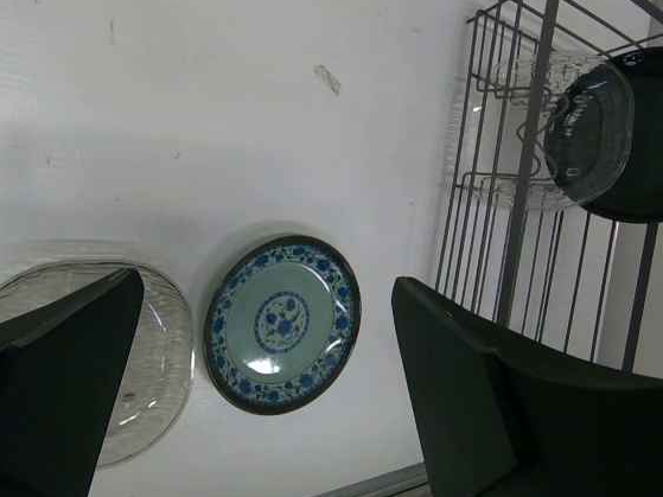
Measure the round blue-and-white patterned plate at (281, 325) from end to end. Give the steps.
Actual size ≈ 14.8 cm
Opposite edges: (235, 403), (329, 246)
Size in the image = sqrt((329 - 235)^2 + (403 - 246)^2) = 183 px
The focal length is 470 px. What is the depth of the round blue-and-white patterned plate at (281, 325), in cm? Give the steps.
Distance = focal length * actual size / size in the image = 470 * 14.8 / 183 = 38.0 cm
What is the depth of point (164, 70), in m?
0.321
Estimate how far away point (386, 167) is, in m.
0.437
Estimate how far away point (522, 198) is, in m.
0.376
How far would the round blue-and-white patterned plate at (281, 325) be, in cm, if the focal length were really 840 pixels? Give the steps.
Distance = focal length * actual size / size in the image = 840 * 14.8 / 183 = 67.9 cm
